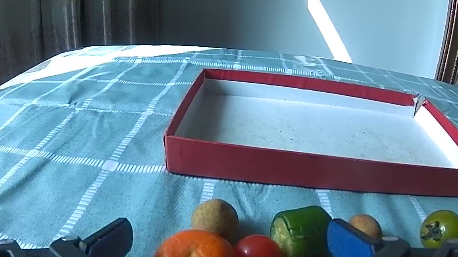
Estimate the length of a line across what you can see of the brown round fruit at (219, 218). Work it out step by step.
Real size: about 2.8 cm
Opposite edges: (194, 209), (239, 226)
Size in the image = sqrt((239 - 194)^2 + (226 - 209)^2) = 48 px
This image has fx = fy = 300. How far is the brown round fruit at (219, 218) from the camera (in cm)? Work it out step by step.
Distance from the camera = focal length * real size / size in the image = 300 * 2.8 / 48 = 17.5 cm
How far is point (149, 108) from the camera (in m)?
0.340
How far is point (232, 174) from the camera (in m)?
0.228
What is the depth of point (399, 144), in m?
0.306
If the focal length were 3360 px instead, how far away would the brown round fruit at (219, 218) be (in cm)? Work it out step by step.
Distance from the camera = focal length * real size / size in the image = 3360 * 2.8 / 48 = 196.0 cm
